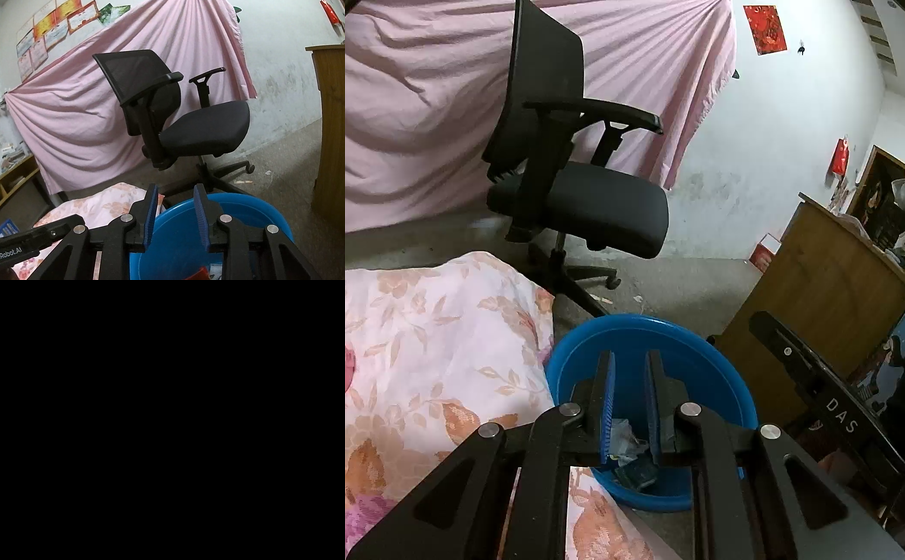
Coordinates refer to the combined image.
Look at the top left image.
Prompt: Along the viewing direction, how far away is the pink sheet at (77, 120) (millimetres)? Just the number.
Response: 961

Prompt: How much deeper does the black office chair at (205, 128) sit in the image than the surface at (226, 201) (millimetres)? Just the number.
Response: 254

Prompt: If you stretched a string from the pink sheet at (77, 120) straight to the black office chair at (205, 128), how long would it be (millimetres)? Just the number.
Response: 889

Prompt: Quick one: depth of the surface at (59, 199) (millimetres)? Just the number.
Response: 1207

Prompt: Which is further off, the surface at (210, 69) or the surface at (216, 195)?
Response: surface at (210, 69)

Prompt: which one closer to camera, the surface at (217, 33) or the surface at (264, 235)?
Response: surface at (264, 235)

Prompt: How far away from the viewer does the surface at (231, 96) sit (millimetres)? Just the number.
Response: 1011

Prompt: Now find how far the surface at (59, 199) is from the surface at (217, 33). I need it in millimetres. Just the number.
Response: 1974

